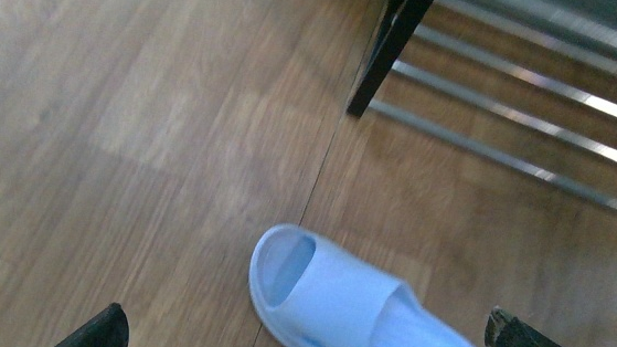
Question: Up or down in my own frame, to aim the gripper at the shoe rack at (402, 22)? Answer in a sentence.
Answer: In gripper coordinates, pointing straight at the shoe rack at (402, 22) requires the gripper to move up.

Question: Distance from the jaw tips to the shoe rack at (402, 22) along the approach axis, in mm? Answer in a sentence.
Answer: The gripper's remaining advance to be level with the shoe rack at (402, 22) is 337 mm.

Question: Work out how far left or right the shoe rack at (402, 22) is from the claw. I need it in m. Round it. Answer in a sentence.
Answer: The off-center distance of the shoe rack at (402, 22) from the gripper centerline is 0.11 m to the right.

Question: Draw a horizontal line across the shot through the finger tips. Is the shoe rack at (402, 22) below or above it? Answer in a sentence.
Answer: In the shot, the shoe rack at (402, 22) is above the finger tips.

